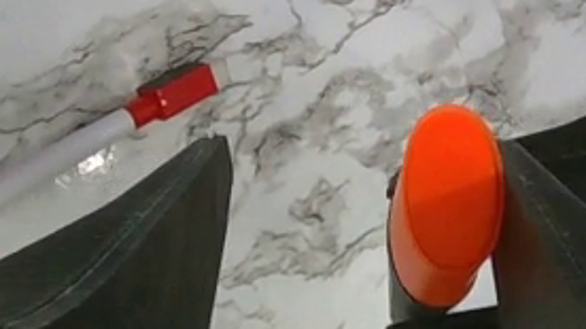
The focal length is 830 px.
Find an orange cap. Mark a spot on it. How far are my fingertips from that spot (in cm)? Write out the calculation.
Where the fingertips would meet: at (356, 164), depth ≈ 14.9 cm
Orange cap: at (451, 192), depth ≈ 12.4 cm
Ahead = object depth − fingertip depth = 12.4 − 14.9 = -2.5 cm
Right of the fingertips ≈ 1.5 cm
Down from the fingertips ≈ 0.1 cm
Total distance = √(ahead² + right² + down²) = √((-2.5)² + 1.5² + 0.1²) = 2.9 cm
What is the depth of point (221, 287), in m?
0.315
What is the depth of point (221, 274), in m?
0.314
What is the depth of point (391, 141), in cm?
38.9
